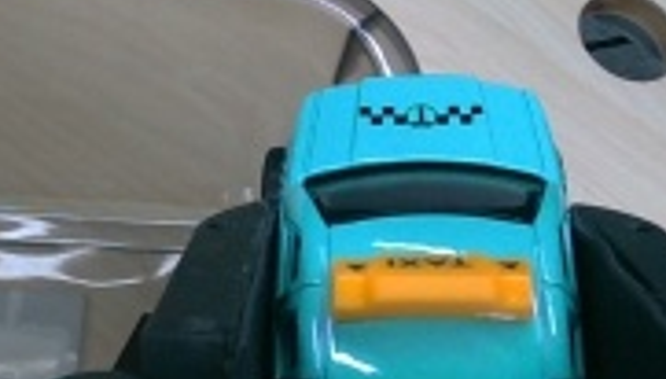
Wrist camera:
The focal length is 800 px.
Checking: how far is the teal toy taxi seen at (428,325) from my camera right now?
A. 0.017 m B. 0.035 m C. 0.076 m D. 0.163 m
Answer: C
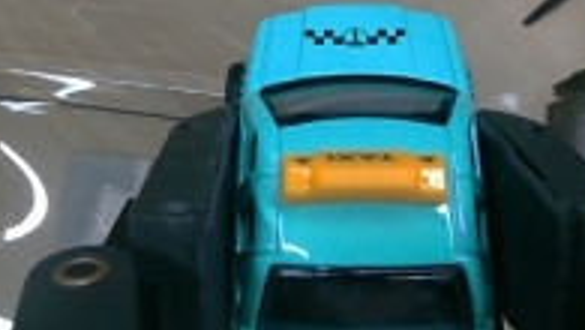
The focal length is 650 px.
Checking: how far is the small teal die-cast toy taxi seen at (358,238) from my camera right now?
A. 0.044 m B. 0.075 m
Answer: B
